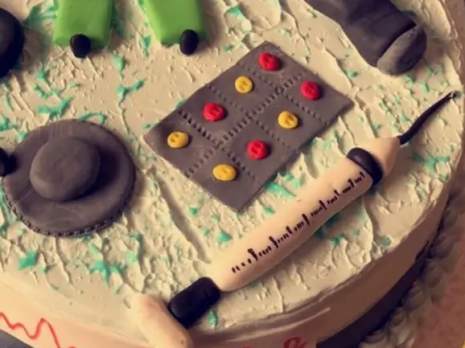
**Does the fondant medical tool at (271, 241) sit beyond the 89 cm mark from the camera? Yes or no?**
no

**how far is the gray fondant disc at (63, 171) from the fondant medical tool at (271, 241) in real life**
As the crow flies, the fondant medical tool at (271, 241) to the gray fondant disc at (63, 171) is 8.5 cm.

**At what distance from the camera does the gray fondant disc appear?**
The estimated depth of the gray fondant disc from the camera is 51.7 cm.

